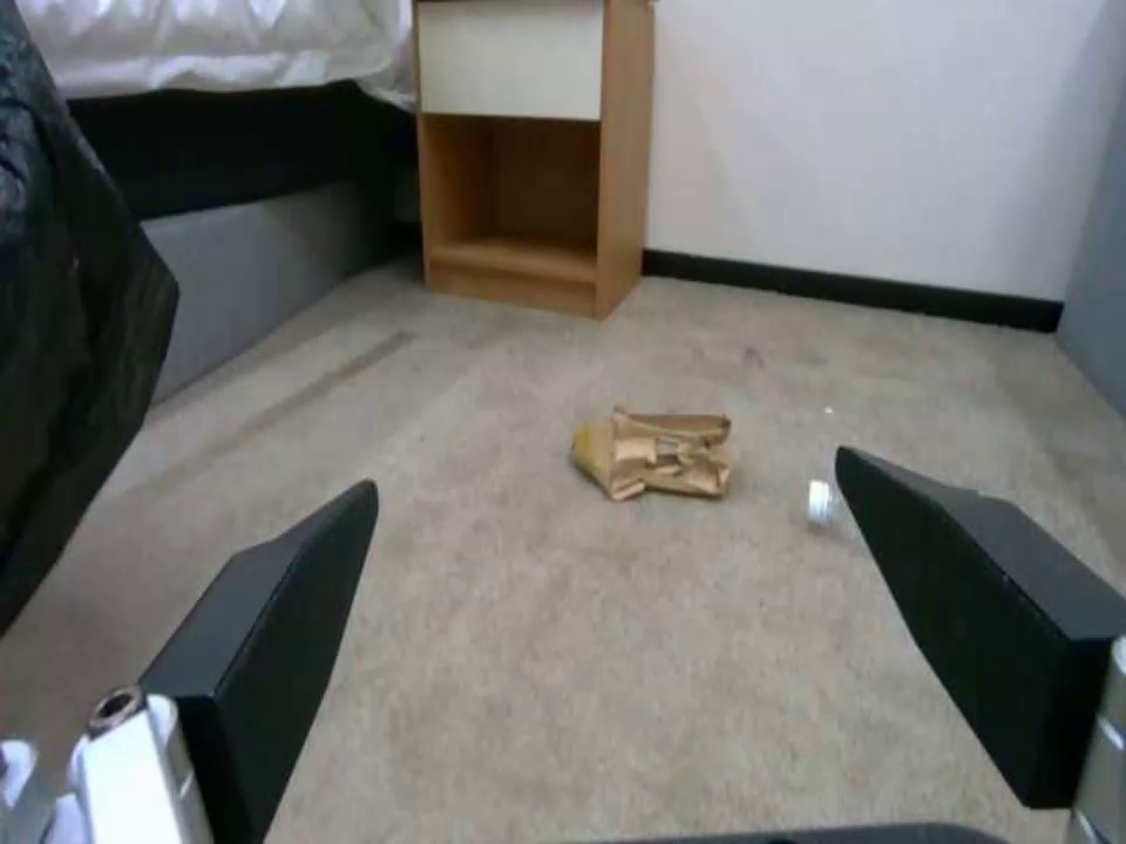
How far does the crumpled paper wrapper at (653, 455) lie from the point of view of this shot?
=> 0.641 meters
